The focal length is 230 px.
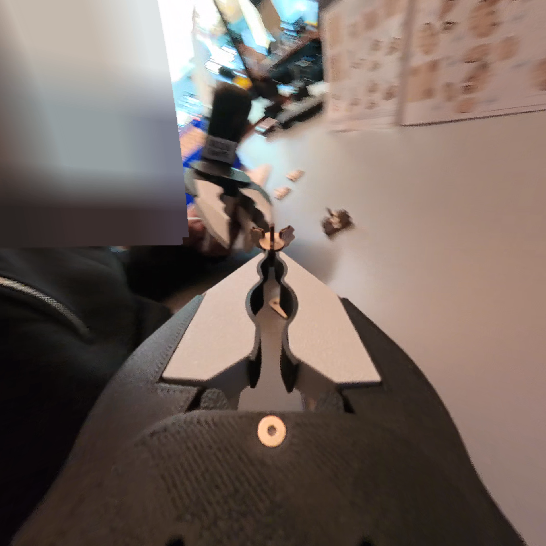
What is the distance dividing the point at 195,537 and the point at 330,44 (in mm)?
568

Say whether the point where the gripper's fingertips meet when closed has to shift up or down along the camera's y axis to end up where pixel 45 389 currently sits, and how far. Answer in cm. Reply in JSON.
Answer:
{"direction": "down", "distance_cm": 8.7}

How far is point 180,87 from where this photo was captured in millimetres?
4808

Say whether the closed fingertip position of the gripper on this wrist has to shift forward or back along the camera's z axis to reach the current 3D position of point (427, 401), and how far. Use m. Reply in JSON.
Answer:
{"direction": "back", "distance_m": 0.093}

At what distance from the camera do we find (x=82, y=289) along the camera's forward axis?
0.716ft

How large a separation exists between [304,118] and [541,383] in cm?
68.0

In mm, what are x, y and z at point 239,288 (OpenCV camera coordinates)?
(-14, 7, 99)

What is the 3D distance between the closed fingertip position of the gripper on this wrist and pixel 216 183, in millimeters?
154

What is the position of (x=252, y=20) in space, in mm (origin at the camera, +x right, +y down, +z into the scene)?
(-290, -3545, 3221)

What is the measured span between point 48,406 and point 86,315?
0.085 metres

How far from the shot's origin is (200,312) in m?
0.087

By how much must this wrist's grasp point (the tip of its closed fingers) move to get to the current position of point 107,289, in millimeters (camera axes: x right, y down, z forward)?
(-174, 32, 89)

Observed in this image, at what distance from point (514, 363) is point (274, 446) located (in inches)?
5.62

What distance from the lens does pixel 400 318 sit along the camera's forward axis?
0.529ft

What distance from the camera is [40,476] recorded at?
0.123m

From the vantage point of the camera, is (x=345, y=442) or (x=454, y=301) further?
(x=454, y=301)

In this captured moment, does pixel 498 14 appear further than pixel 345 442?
Yes

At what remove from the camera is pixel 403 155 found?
0.926ft

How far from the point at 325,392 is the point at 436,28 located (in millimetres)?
395

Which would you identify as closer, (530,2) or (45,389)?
(45,389)

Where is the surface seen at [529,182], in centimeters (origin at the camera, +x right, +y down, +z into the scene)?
(19.7, -7.0, 17.6)

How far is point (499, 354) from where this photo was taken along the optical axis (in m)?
0.123

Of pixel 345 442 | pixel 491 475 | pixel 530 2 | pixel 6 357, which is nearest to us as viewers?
pixel 345 442

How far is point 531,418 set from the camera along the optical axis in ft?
0.342

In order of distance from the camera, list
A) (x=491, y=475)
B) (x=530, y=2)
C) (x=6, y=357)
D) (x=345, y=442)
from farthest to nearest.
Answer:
(x=530, y=2) > (x=6, y=357) > (x=491, y=475) > (x=345, y=442)

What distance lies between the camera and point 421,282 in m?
0.170

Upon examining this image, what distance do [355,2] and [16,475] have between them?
0.581 metres
